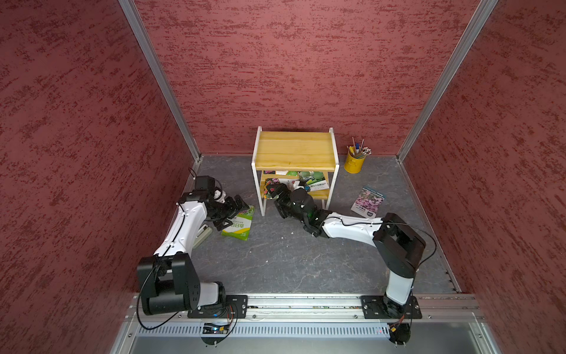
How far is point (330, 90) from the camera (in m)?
0.961
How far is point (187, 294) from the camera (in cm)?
42.0
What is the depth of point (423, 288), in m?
0.800
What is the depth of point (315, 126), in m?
1.113
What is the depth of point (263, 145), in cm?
80.6
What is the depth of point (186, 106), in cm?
102.9
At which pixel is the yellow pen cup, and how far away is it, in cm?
(354, 162), 108.8 cm
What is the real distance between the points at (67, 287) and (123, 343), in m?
0.301
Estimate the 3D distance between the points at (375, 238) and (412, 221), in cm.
62.5
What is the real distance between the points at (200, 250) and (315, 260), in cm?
47.4
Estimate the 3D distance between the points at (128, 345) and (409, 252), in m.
0.900
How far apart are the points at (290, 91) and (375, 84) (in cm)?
37.3
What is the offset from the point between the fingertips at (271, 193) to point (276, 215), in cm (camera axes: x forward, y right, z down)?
13.0, 0.8, 11.3
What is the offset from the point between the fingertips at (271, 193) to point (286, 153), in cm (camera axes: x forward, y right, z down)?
-8.2, 6.0, -15.4
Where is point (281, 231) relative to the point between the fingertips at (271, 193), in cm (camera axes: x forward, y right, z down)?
8.4, 3.4, 17.4
